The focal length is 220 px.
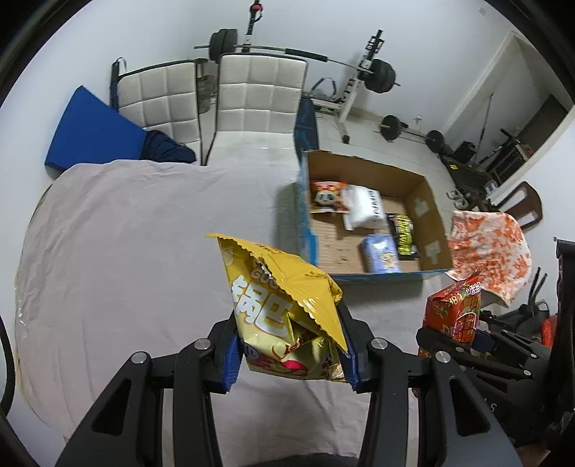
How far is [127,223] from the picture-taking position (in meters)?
0.38

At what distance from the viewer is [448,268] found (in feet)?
1.27

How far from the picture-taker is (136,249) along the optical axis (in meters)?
0.37

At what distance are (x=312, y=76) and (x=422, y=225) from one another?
181.7 centimetres

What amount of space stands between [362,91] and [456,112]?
1.24 metres

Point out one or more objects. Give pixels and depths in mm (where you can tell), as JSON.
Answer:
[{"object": "grey cloth-covered table", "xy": [126, 234], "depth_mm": 373}, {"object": "weight rack", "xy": [359, 72], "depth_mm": 1359}, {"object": "blue mat", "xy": [90, 133]}, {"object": "yellow snack bag", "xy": [277, 305], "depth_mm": 92}]

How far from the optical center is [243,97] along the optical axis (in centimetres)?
84.1

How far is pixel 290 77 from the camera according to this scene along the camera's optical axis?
30.57 inches

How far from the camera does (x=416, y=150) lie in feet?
6.82

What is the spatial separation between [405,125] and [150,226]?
104.65 inches

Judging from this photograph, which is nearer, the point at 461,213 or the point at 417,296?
the point at 417,296

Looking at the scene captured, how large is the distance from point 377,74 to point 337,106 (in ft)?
1.95

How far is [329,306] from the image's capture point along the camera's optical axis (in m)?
0.09

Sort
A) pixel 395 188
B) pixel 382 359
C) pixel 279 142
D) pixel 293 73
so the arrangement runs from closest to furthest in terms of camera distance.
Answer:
1. pixel 382 359
2. pixel 395 188
3. pixel 293 73
4. pixel 279 142

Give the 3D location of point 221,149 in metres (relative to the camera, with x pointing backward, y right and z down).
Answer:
(-0.919, -0.304, -0.424)

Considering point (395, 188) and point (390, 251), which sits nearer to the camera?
point (390, 251)

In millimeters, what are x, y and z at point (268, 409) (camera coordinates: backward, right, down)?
(-302, -34, 287)

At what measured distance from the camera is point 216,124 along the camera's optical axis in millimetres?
934
